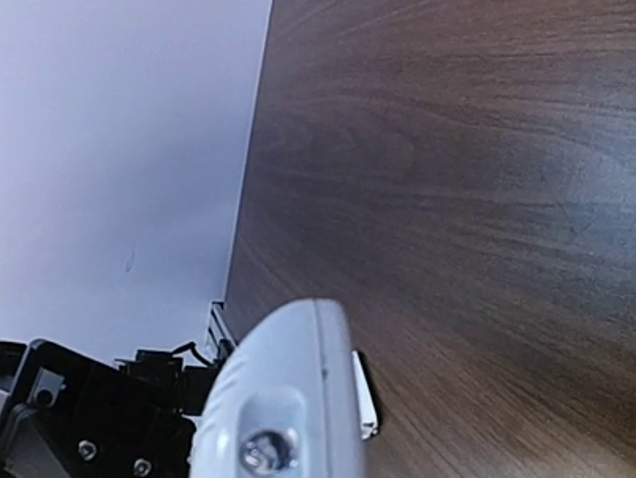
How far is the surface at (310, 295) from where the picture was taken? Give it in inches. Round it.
roughly 18 in
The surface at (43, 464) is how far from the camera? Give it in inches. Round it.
roughly 5 in
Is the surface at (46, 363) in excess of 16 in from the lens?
nope
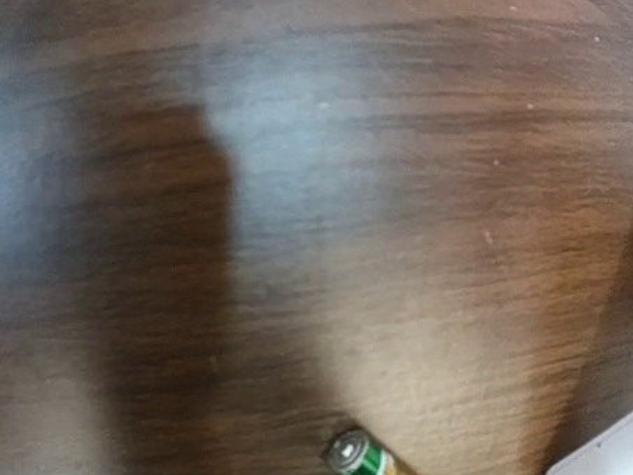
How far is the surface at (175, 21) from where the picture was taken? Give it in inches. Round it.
roughly 3 in
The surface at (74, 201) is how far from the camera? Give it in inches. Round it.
roughly 3 in
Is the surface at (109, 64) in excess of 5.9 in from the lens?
nope
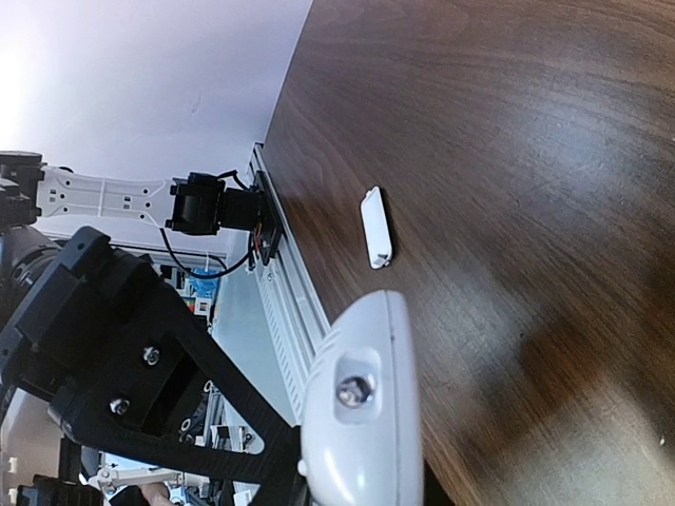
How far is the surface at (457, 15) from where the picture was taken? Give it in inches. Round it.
roughly 8 in
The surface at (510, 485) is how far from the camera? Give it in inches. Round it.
roughly 5 in
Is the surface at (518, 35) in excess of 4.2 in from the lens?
yep
